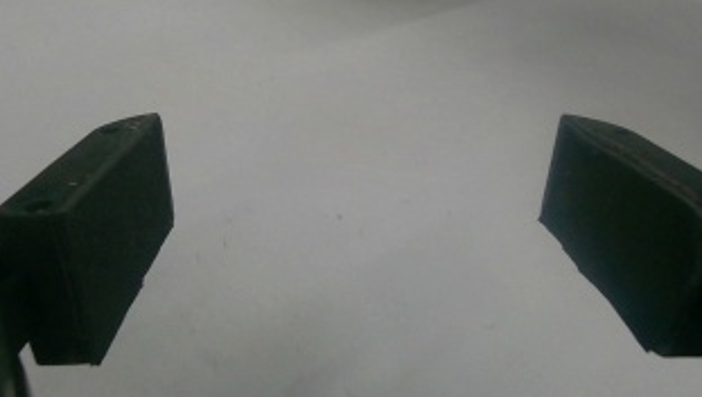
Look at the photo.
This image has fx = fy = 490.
Query: The spot at (95, 303) is how far from the camera? Tell me briefly.
Result: Estimated at 2.9 inches.
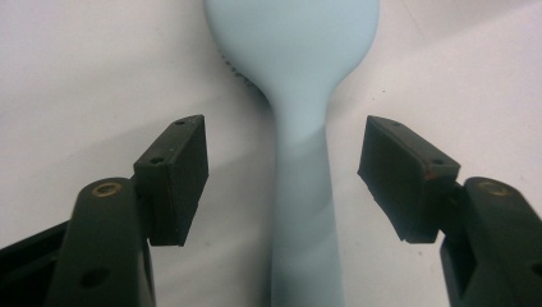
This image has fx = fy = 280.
Query: The spot at (474, 241) is how far from the camera? Tell me briefly.
Result: Estimated at 2.4 inches.
